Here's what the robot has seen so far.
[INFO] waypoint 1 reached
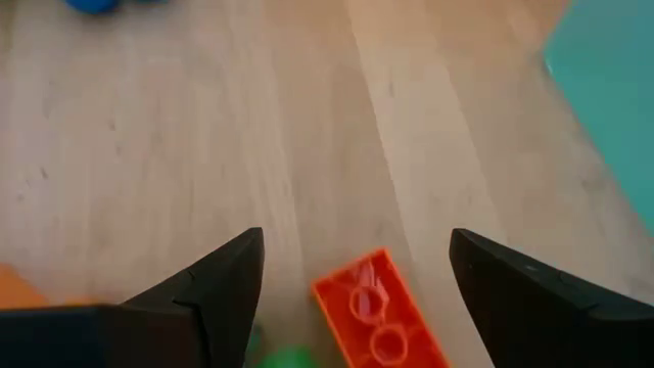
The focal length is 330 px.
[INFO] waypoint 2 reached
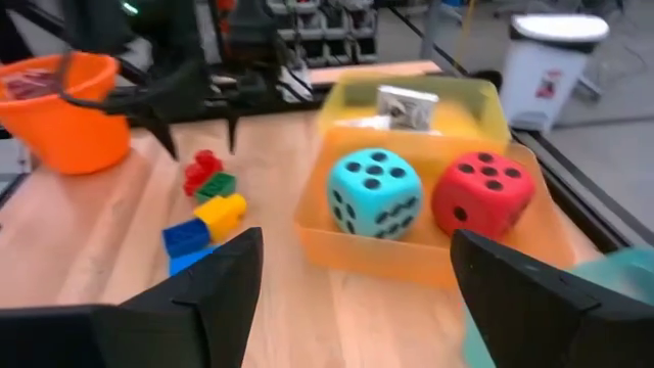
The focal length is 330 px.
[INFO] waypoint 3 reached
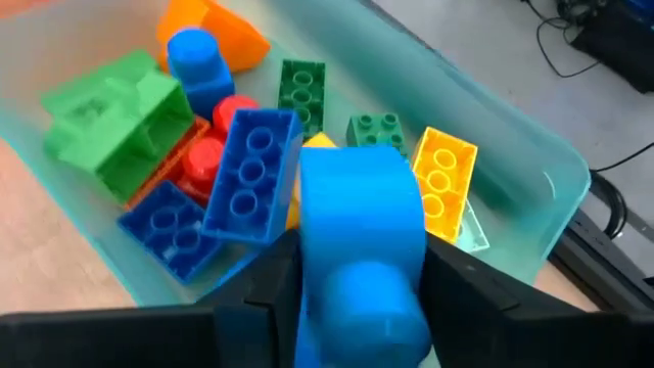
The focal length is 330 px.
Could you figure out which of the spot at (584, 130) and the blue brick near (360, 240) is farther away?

Looks like the spot at (584, 130).

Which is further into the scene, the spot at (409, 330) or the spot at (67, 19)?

It would be the spot at (67, 19).

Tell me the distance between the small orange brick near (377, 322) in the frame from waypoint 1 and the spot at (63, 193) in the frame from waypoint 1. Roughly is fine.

Estimated: 15 centimetres.

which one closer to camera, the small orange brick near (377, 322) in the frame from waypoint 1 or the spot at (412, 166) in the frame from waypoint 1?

It's the small orange brick near (377, 322) in the frame from waypoint 1.

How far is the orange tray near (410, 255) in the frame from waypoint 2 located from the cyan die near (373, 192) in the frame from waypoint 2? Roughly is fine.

Estimated: 7 centimetres.

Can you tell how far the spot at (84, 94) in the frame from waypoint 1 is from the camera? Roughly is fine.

17 centimetres from the camera.

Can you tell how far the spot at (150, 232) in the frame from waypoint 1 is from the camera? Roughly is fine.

Looks like 15 centimetres.

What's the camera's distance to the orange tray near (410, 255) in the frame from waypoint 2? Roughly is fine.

The orange tray near (410, 255) in the frame from waypoint 2 sits about 30 centimetres away.

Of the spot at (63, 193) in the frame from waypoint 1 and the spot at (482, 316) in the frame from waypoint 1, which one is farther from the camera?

It's the spot at (63, 193) in the frame from waypoint 1.

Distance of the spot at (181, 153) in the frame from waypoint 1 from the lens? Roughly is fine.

Somewhere near 16 centimetres.

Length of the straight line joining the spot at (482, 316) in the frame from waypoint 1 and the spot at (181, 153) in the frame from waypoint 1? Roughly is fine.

That's roughly 14 centimetres.

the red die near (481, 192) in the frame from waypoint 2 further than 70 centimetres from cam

No.

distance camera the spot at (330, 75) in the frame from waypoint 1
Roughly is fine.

Its depth is about 18 centimetres.

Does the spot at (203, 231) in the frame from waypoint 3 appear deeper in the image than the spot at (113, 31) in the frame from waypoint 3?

No.

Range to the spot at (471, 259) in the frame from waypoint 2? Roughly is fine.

It's about 9 centimetres away.

